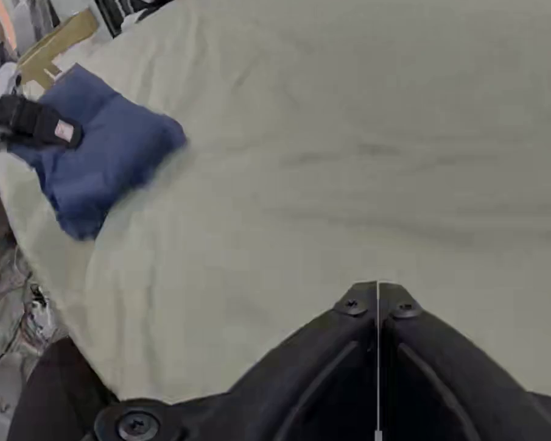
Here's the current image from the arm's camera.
[INFO] pixel 244,141 z distance from camera: 33 centimetres.
[INFO] straight-line distance pixel 428,109 to pixel 136,250: 28 centimetres.
[INFO] nearest pick (pixel 201,323, pixel 446,253): Pixel 446,253.
[INFO] depth at pixel 136,250: 29 centimetres.
[INFO] farther of pixel 428,109 and pixel 296,307: Pixel 428,109.
[INFO] pixel 397,144 camera range: 25 centimetres.
[INFO] distance from pixel 296,307 to pixel 201,323: 7 centimetres.
